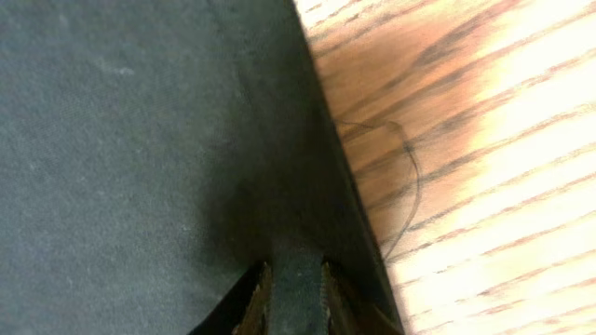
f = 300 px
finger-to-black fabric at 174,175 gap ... 1.9 in
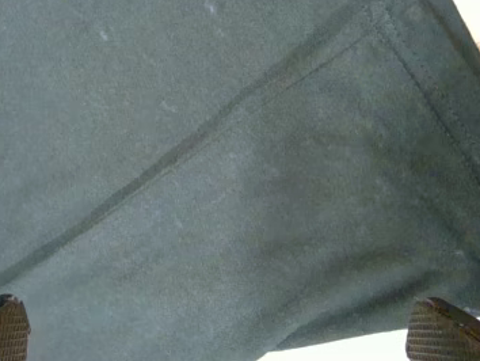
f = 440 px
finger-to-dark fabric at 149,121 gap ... 5.7 in
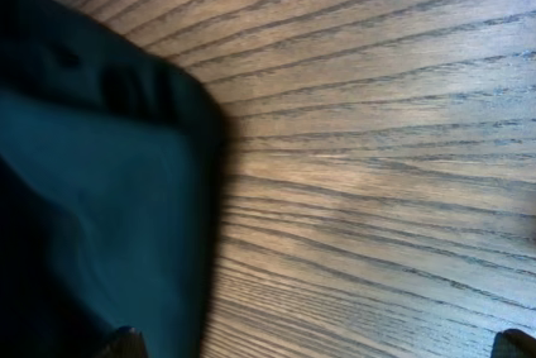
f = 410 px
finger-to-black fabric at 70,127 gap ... 6.1 in
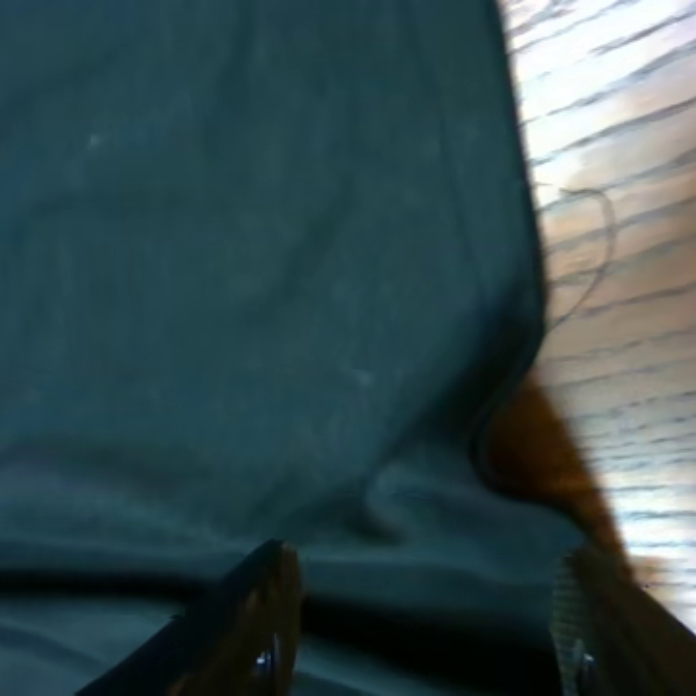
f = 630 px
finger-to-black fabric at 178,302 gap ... 5.6 in
